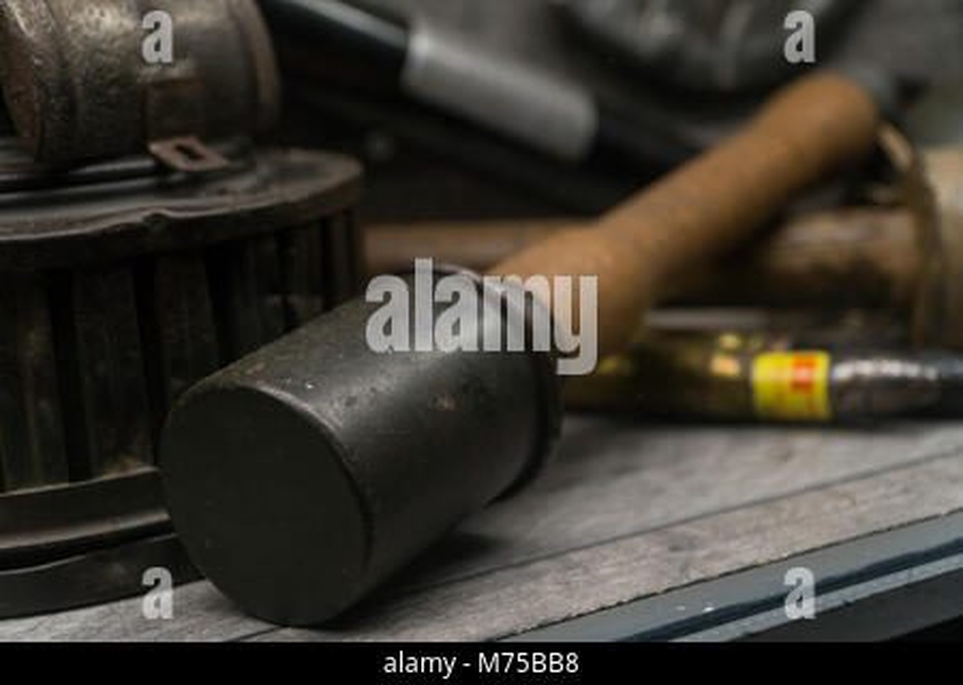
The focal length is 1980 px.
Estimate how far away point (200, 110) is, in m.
0.685
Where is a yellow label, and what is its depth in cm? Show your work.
Pixel: (792, 386)
Edges: (754, 384), (827, 390)
Size in the image = sqrt((827 - 754)**2 + (390 - 384)**2) = 73 px
True size ~ 3.0 cm
Depth = focal length * true size / size in the image = 1980 * 3.0 / 73 = 81.4 cm
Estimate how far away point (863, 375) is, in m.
0.804
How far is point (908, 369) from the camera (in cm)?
80.6
